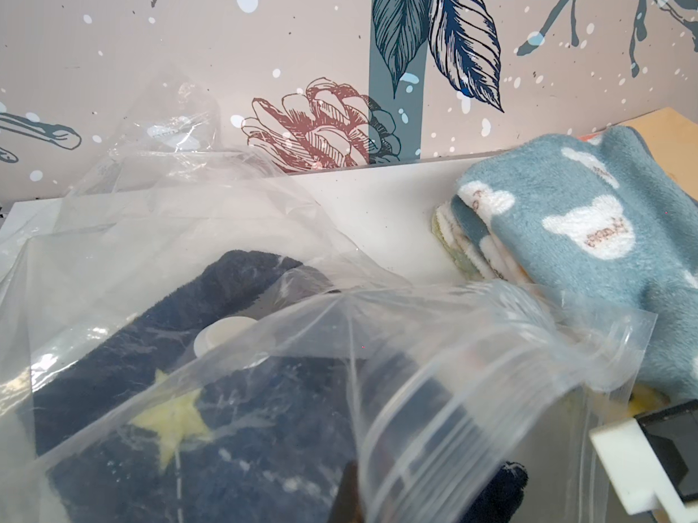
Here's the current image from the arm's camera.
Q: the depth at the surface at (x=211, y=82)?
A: Around 50.4 cm.
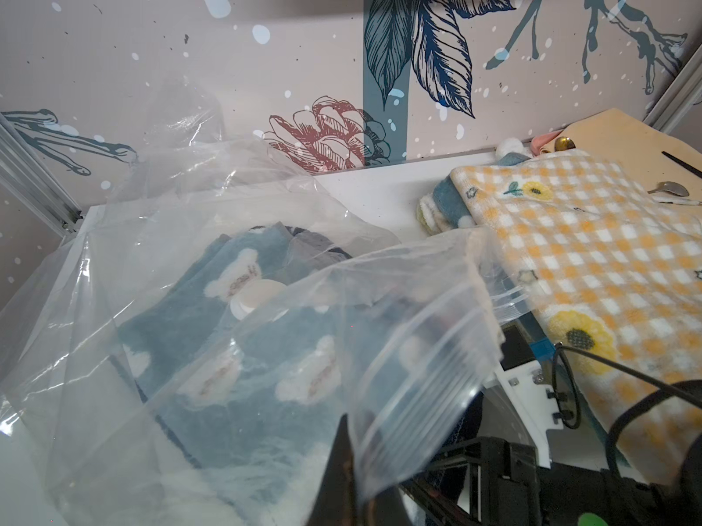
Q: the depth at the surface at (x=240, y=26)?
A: Around 40.7 cm.
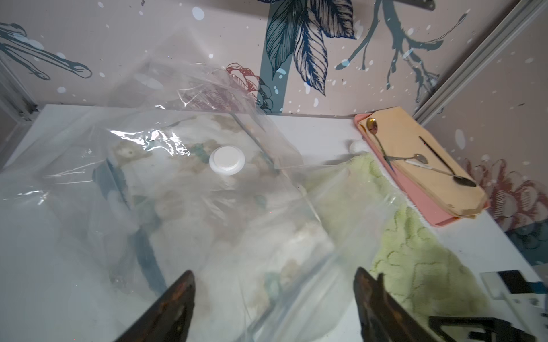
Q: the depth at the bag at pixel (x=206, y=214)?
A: Around 26.4 cm.
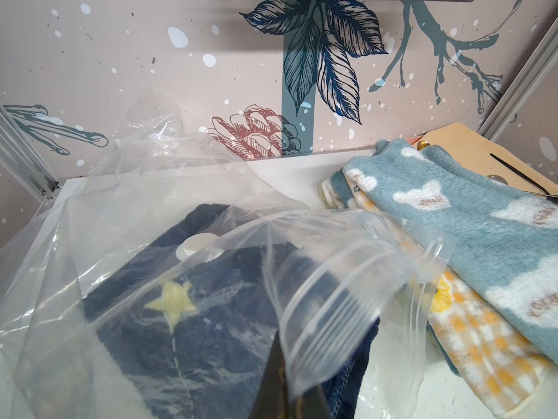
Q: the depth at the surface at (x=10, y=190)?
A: Around 47.9 cm.
